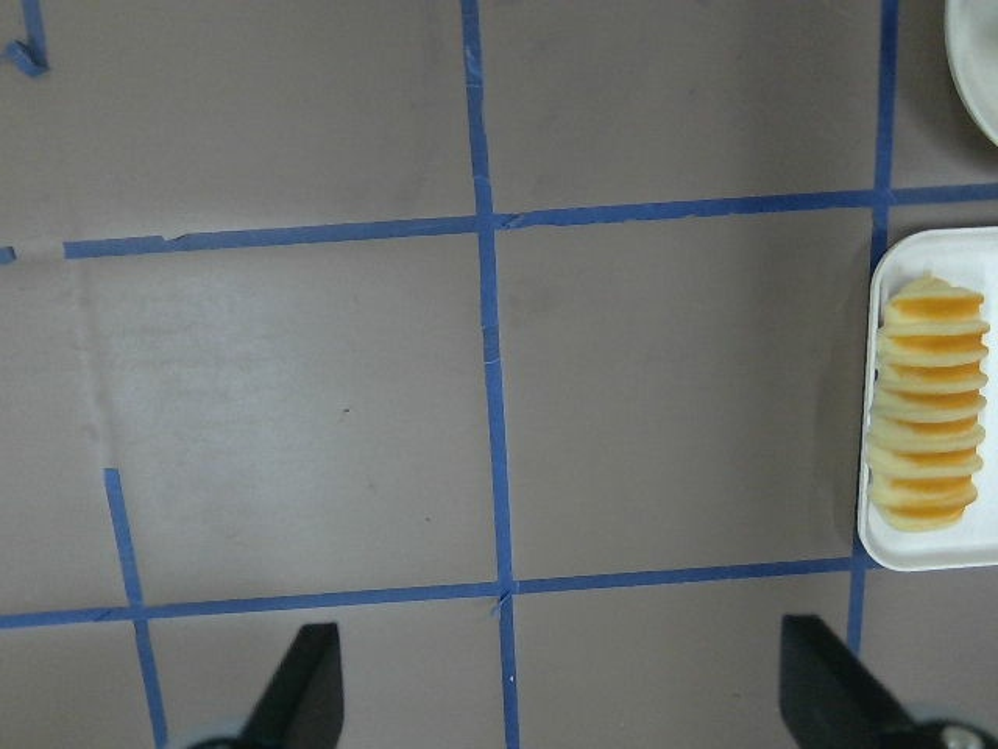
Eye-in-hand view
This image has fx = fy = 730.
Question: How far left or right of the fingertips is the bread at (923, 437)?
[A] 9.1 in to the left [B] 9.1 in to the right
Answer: B

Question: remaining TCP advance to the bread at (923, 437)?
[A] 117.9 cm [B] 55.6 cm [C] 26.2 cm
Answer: C

